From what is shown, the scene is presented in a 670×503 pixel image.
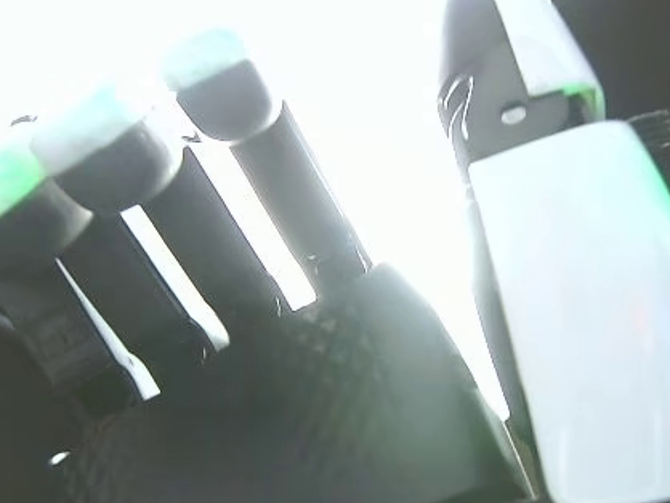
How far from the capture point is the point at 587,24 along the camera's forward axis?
0.508 meters

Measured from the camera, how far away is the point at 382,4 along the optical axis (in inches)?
15.80

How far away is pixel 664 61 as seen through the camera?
51.4 cm

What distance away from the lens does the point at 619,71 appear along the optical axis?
1.740 ft
